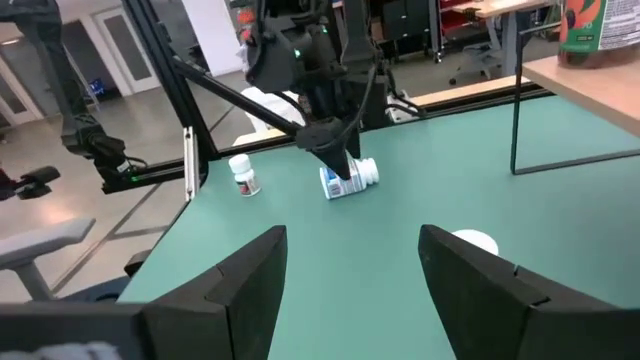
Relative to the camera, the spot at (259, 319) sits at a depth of 7 cm.
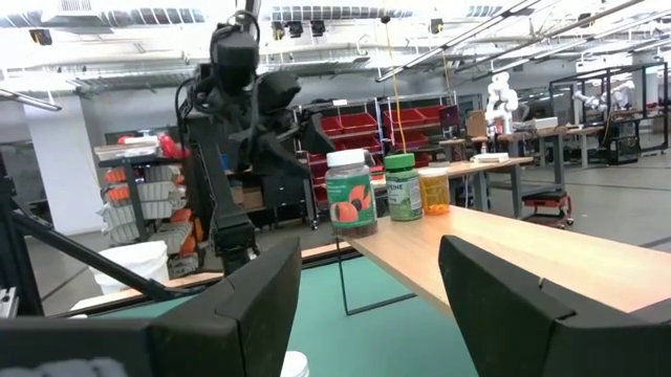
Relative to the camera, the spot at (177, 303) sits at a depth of 64 cm.
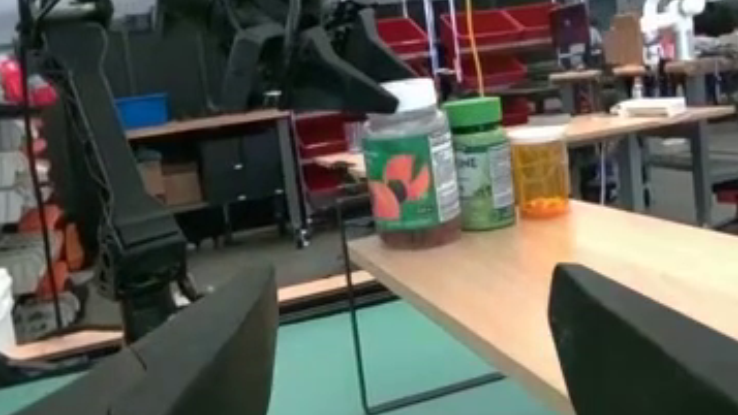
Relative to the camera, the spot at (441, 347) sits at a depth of 66 cm.
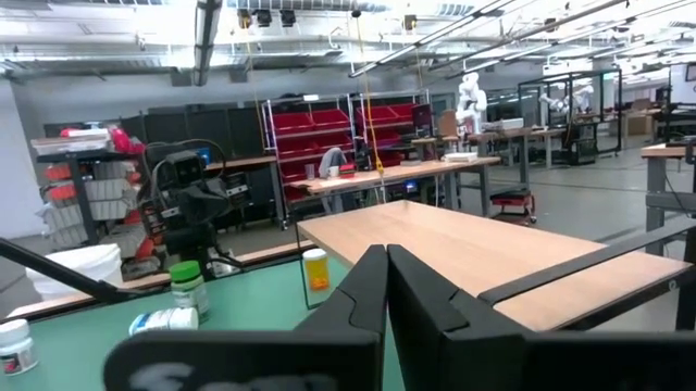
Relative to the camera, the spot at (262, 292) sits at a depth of 65 cm.
